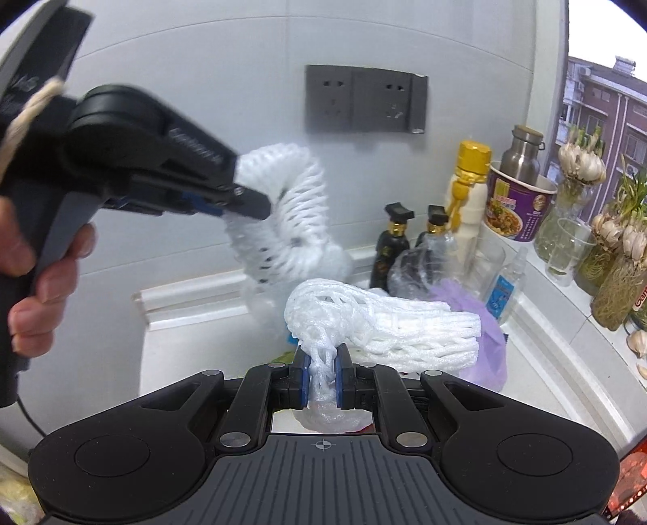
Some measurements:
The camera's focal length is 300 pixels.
Prompt: For this image, determine the depth of pixel (568, 313). Report lengths in centimeters. Round it. Use a full sentence.
Response: The depth of pixel (568, 313) is 32cm.

Prompt: farther from camera: pixel (504, 413) or pixel (345, 108)? Use a full sentence.
Response: In terms of distance to the camera, between pixel (504, 413) and pixel (345, 108) the larger belongs to pixel (345, 108).

Prompt: how far apart pixel (561, 185) and pixel (568, 313)
Report lengths in centimeters. Round it. Use a full sentence.
Response: A straight line from pixel (561, 185) to pixel (568, 313) would be 18cm long.

Prompt: what depth is pixel (548, 322) at
Report lengths in centimeters. Round it. Use a full sentence.
Response: Pixel (548, 322) sits 35cm from the camera.

Prompt: Tell me how far it is between pixel (345, 108) and pixel (548, 322). Report lengths in centimeters. Round it. Use a full sentence.
Response: The distance from pixel (345, 108) to pixel (548, 322) is 40cm.

Prompt: Find the distance between pixel (561, 185) and the camera. Report lengths in centimeters. Round it. Use a full sentence.
Response: The camera sees pixel (561, 185) at a depth of 32cm.

Prompt: How far is pixel (504, 413) located from pixel (501, 218), in centimeters? Round it. Use a full sentence.
Response: The actual distance between pixel (504, 413) and pixel (501, 218) is close to 45cm.

Prompt: Along the viewing direction, how far away is pixel (501, 218), in centimeters? Round it. Use a full sentence.
Response: The depth of pixel (501, 218) is 42cm.

